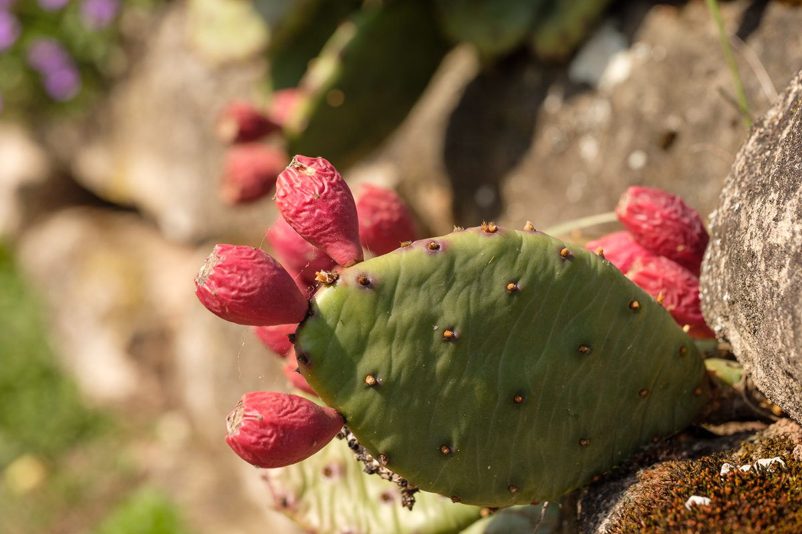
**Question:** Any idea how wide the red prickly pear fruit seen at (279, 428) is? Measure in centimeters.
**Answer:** approximately 2.2 cm

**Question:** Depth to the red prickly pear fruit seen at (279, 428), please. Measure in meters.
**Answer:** approximately 0.306 m

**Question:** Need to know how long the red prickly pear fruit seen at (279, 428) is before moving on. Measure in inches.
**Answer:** approximately 1.3 in

